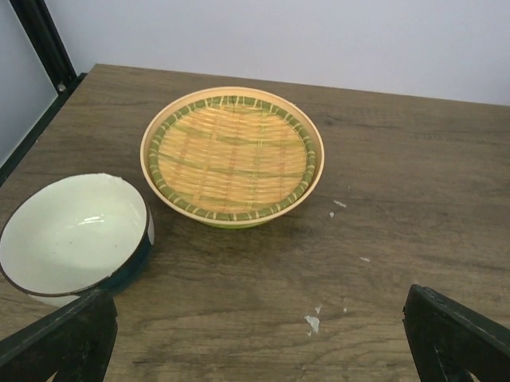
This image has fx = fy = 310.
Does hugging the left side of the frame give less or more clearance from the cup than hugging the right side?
less
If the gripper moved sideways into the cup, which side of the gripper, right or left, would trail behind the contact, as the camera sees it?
right
